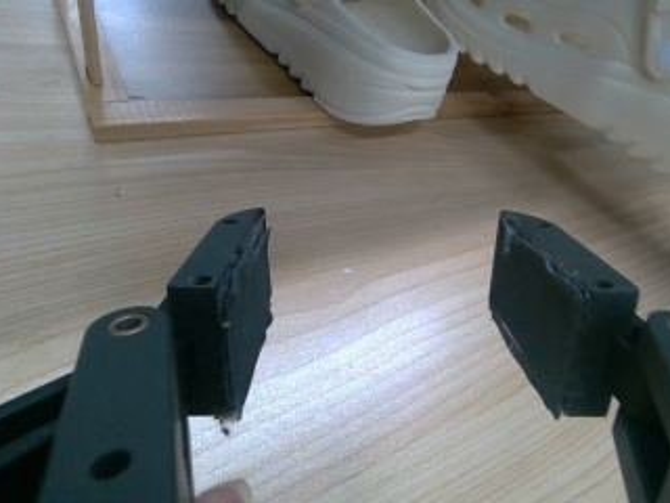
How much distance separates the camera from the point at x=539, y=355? 0.090m.
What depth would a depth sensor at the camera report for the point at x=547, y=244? 0.091m.
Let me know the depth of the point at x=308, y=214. 0.237m.
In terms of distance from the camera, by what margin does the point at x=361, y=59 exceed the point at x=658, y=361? 0.190m.
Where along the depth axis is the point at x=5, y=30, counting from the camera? 0.265m.
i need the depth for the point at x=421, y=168 0.292m.
